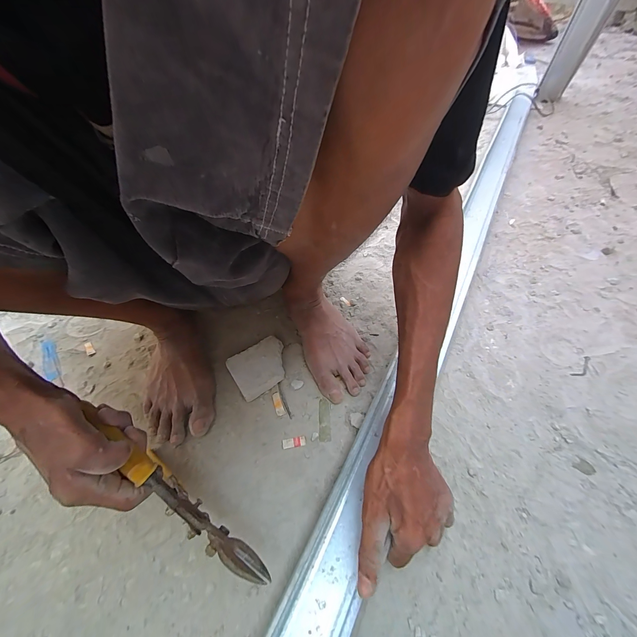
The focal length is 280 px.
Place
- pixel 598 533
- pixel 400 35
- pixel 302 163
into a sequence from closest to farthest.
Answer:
pixel 400 35 < pixel 302 163 < pixel 598 533

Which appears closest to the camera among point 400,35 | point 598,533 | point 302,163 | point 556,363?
point 400,35

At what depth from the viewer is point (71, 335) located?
499 millimetres

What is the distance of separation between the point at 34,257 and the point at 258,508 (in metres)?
0.331

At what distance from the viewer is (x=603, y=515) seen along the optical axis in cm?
31.5

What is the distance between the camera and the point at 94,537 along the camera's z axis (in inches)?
12.74

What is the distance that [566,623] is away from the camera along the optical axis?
26.6 centimetres

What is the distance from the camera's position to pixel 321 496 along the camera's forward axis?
340 mm

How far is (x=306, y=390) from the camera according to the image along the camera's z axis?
42.2cm

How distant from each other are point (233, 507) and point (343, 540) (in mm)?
134

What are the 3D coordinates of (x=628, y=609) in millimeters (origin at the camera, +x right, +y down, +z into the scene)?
(300, 282, 270)

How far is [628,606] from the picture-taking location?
10.67 inches

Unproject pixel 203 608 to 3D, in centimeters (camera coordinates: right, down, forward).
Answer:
(-11.8, 29.8, 28.6)

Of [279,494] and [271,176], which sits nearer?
[271,176]

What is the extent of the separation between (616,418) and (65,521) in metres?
0.717

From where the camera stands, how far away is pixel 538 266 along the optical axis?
553mm

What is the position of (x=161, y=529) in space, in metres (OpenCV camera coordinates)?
(-0.185, 0.248, 0.328)

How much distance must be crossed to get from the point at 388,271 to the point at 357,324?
0.497 feet

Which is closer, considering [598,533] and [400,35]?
[400,35]

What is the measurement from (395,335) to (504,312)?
0.203 metres

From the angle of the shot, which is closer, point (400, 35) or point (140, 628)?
point (400, 35)

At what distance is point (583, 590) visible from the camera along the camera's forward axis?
0.916 feet

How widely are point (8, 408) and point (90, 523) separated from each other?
0.213 metres
